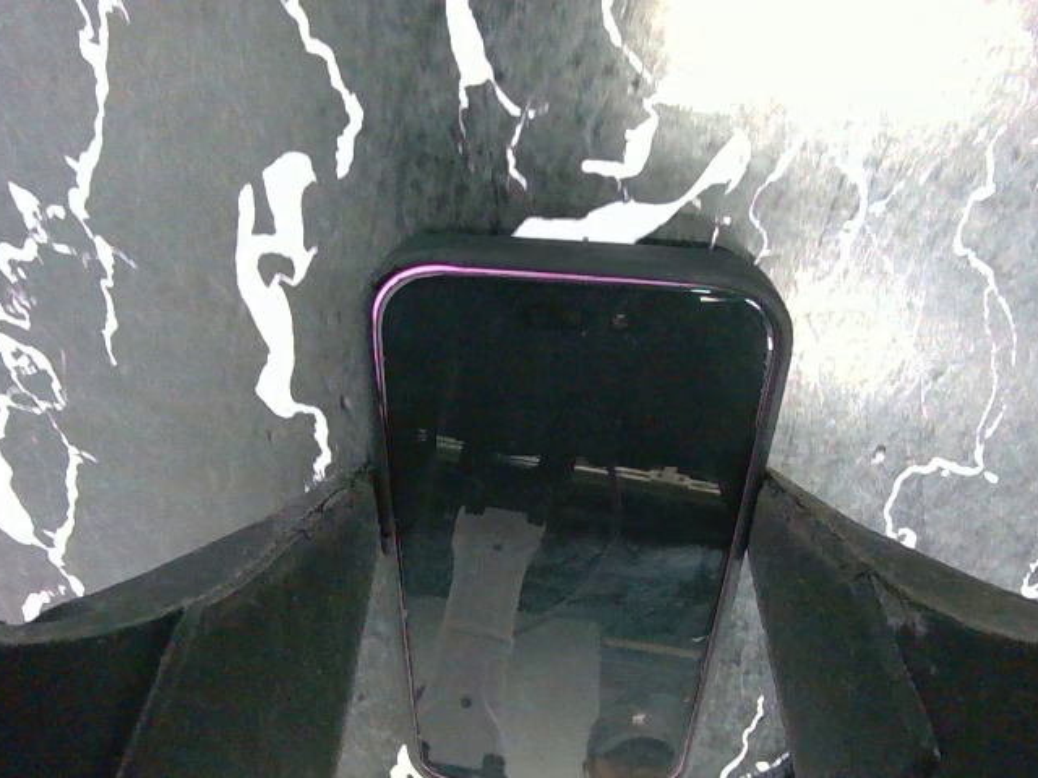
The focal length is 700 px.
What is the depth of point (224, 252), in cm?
12.4
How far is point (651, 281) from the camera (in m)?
0.112
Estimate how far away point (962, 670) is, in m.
0.065
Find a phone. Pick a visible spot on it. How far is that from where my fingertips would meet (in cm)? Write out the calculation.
Where the fingertips would meet: pixel (564, 479), depth ≈ 14.9 cm
Phone: pixel (581, 360), depth ≈ 11.9 cm
Ahead = object depth − fingertip depth = 11.9 − 14.9 = -3.0 cm
Right of the fingertips ≈ 0.3 cm
Down from the fingertips ≈ -2.4 cm
Total distance = √(ahead² + right² + down²) = √((-3.0)² + 0.3² + (-2.4)²) = 3.9 cm
